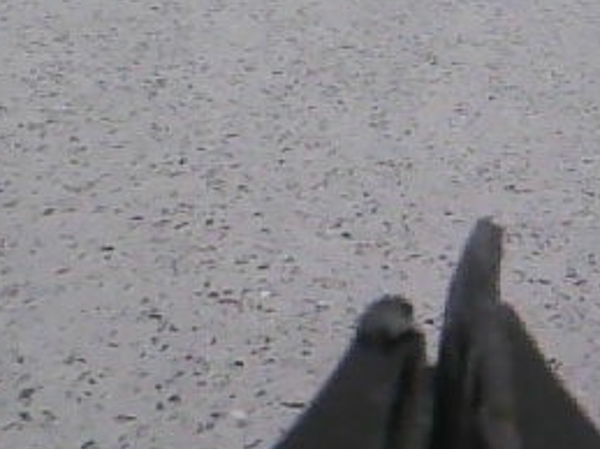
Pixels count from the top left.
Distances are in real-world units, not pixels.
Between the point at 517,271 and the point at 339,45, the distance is 136 millimeters.
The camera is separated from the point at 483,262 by 133 millimeters.
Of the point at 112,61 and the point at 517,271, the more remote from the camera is the point at 112,61.
